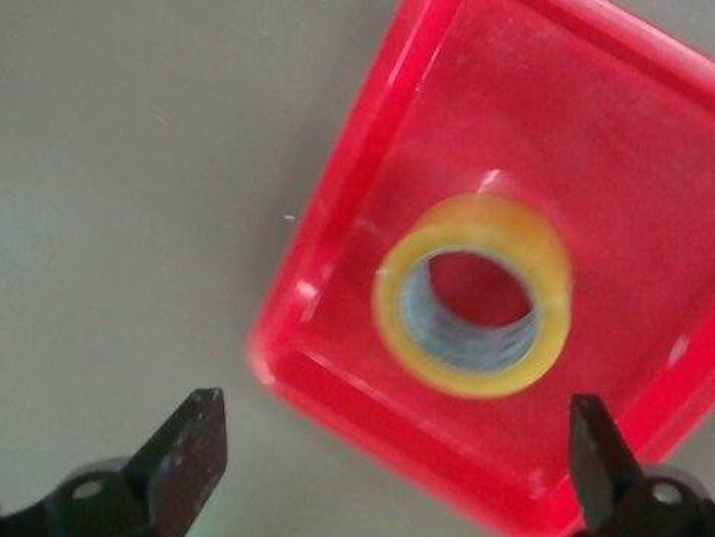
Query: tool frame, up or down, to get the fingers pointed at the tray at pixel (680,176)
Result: up
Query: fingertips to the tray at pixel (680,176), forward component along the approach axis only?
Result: around 164 millimeters
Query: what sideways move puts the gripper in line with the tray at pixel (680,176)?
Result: 144 millimeters right
